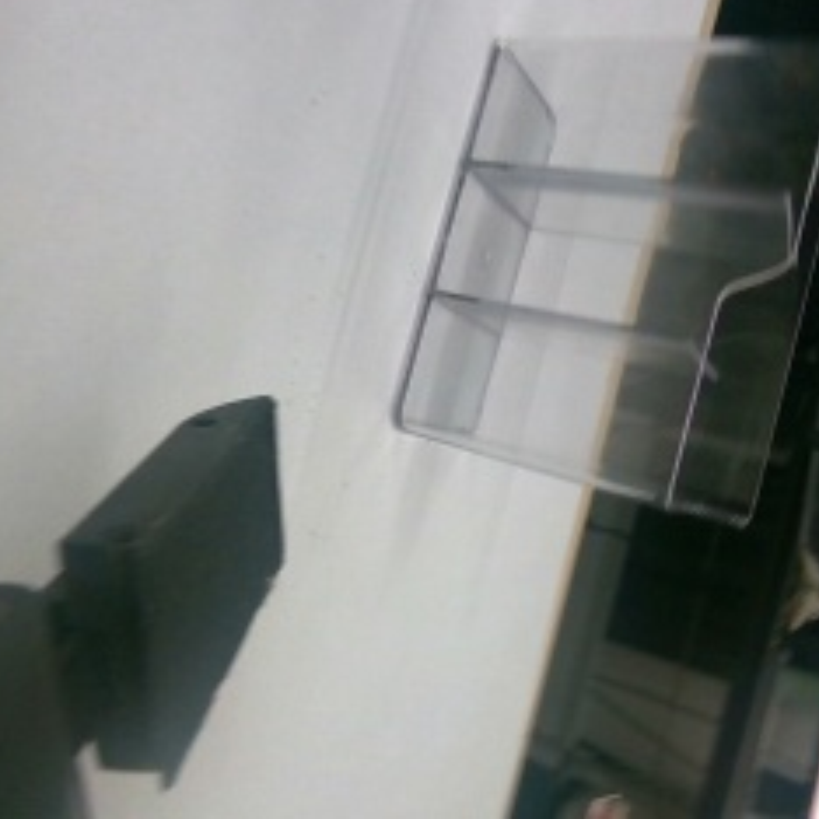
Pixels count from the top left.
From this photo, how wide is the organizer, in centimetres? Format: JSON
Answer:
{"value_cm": 11.5}
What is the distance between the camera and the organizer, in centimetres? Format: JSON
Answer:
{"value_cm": 20.4}
